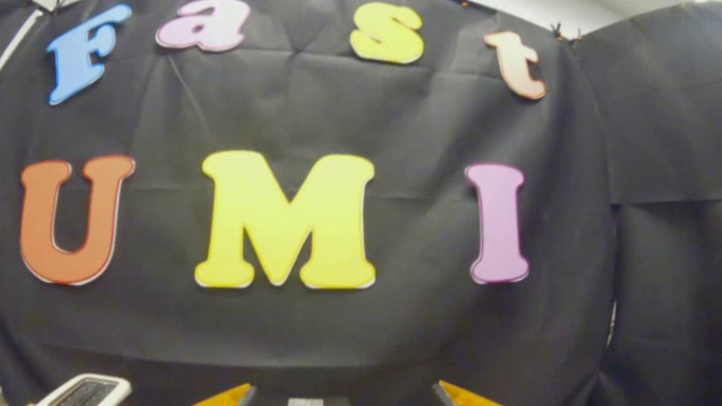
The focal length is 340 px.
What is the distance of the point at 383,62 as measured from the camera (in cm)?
76.5

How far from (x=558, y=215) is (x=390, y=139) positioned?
0.47 meters

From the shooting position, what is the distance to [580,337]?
0.68m

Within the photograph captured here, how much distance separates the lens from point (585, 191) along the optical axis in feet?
2.55

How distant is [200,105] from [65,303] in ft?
1.83

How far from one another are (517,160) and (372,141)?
0.36 m

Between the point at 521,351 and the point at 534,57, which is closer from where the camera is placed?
the point at 521,351

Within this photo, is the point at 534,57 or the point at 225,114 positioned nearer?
the point at 225,114

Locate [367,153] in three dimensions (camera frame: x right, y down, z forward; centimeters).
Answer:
(1.5, -12.1, 70.5)

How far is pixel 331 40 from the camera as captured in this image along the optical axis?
744 mm

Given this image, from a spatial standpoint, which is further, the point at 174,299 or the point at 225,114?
the point at 225,114

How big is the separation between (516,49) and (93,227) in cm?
122.3

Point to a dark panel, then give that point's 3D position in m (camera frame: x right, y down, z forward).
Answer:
(80,399), at (-0.439, 0.319, 0.290)

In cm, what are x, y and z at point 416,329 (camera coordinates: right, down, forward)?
(11.2, 28.2, 61.7)

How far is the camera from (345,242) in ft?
2.10

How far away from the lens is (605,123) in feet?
2.65

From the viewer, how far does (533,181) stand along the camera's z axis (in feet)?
2.47

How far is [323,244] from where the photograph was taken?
0.63 meters
